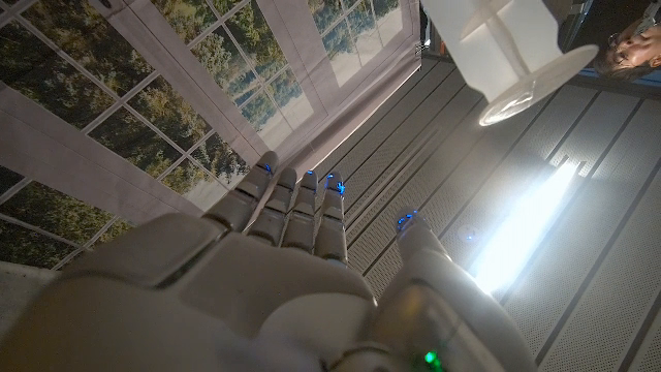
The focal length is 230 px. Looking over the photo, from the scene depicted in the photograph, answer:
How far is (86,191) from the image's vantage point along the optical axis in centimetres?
64.0

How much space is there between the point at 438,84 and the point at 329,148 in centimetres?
154.7

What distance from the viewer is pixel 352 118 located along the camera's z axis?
3.494ft

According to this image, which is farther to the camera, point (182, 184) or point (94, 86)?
point (182, 184)

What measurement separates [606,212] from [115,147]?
6.790ft

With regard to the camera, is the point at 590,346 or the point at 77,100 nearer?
the point at 77,100

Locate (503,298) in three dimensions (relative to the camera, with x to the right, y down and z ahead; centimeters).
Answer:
(81.9, 46.6, 112.2)

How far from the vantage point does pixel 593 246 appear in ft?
3.67

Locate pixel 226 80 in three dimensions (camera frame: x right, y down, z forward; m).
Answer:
(-0.334, -0.326, 0.715)

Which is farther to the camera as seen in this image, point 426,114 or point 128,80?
point 426,114

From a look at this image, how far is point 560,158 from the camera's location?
1395 mm

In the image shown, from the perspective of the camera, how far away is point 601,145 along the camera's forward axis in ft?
4.47

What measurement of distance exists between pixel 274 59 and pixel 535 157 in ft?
5.31

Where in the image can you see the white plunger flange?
(522,94)

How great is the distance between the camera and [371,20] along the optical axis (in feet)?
2.99

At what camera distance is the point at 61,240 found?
0.66 m

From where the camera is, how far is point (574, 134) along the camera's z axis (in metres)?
1.45

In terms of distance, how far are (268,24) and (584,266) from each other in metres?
1.63
